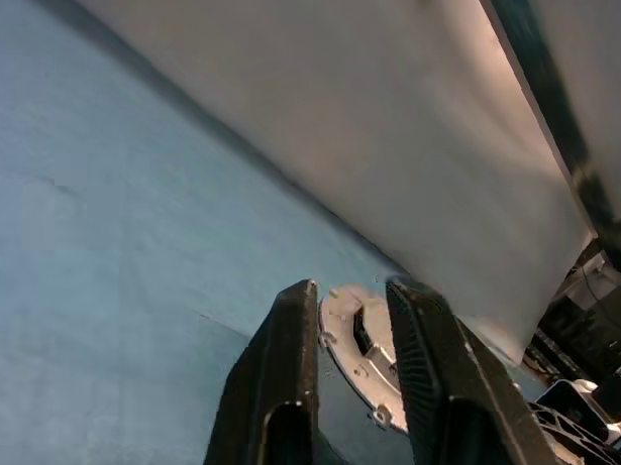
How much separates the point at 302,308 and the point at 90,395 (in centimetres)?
9.0

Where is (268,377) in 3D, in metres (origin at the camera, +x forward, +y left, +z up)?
(0.065, 0.007, -0.024)

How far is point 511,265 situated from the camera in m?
0.849

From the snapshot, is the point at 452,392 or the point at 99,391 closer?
the point at 452,392

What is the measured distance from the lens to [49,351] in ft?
0.418

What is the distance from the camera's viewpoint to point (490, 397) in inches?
2.43

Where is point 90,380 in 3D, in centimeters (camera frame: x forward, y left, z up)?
(13.0, 7.3, -4.9)

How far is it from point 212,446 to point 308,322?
0.090ft

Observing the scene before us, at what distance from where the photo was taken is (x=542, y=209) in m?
0.828

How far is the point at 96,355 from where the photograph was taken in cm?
13.8

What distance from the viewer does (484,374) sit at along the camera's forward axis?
6.6 centimetres

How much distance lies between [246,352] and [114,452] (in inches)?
3.02

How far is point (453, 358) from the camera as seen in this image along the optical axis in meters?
0.068

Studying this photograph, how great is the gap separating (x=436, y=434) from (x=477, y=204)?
0.815 meters

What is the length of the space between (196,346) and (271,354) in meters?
0.121

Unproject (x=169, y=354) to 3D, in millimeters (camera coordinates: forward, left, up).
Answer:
(163, 58, -50)

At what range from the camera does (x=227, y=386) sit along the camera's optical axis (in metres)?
0.073

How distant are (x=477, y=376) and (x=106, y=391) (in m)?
0.120

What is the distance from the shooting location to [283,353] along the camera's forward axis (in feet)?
0.226
